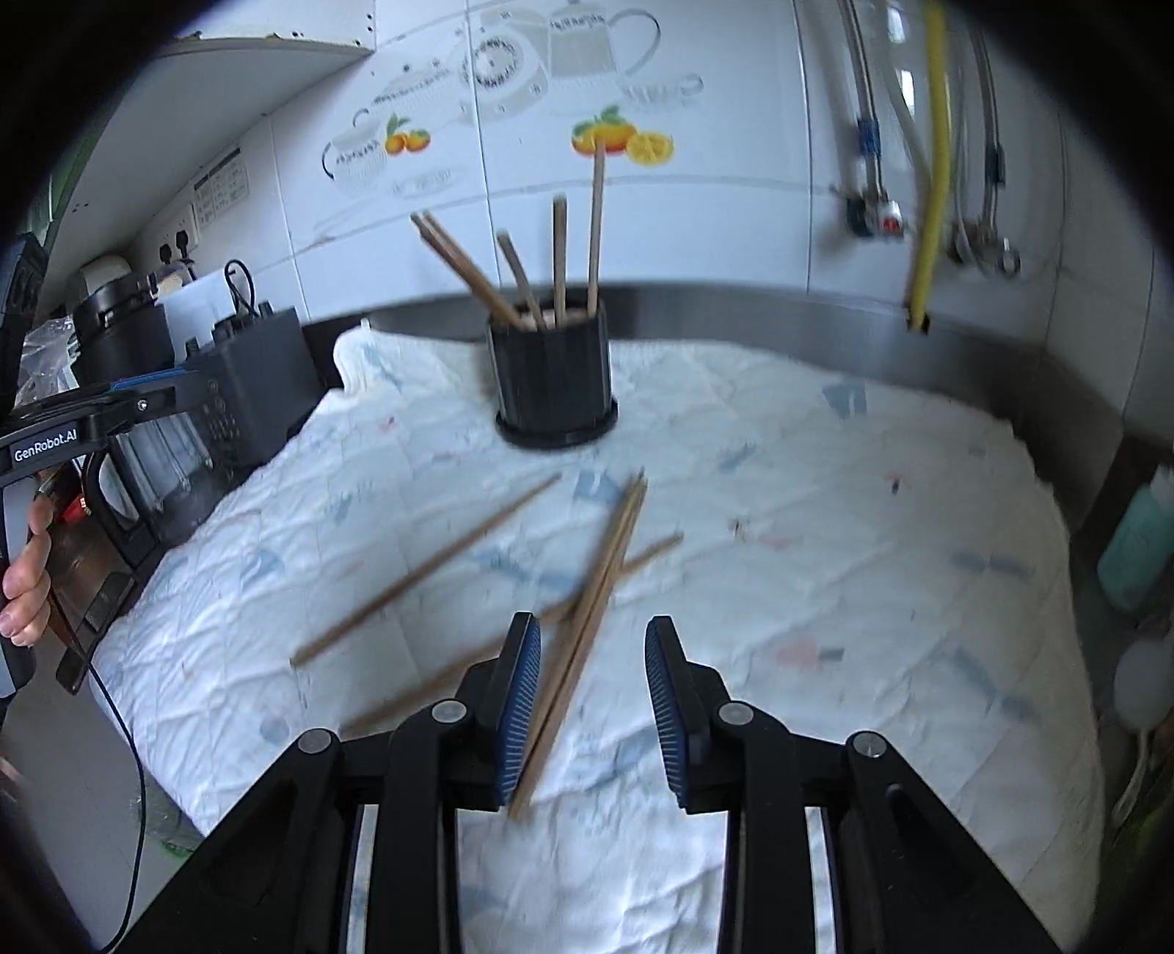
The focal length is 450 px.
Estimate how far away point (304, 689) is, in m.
0.213
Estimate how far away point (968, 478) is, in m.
0.290
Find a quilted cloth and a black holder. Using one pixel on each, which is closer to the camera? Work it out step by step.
Quilted cloth: at (870, 564), depth ~ 25.1 cm
Black holder: at (556, 402), depth ~ 36.3 cm
Comparison: 25.1 < 36.3
Closer: quilted cloth
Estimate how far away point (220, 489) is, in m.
0.406
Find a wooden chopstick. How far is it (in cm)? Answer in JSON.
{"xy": [507, 511], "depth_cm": 32.6}
